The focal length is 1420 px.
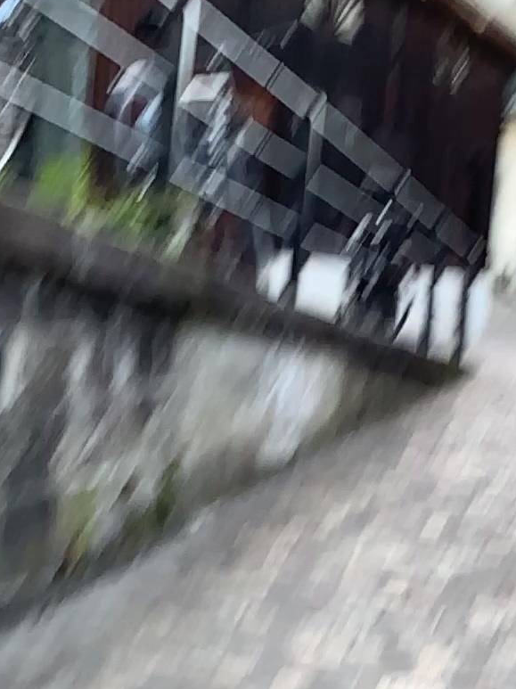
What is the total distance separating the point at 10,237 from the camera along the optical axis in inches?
156

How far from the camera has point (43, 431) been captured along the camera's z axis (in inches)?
170

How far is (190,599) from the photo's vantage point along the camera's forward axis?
4.46 meters

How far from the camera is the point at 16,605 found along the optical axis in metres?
4.26
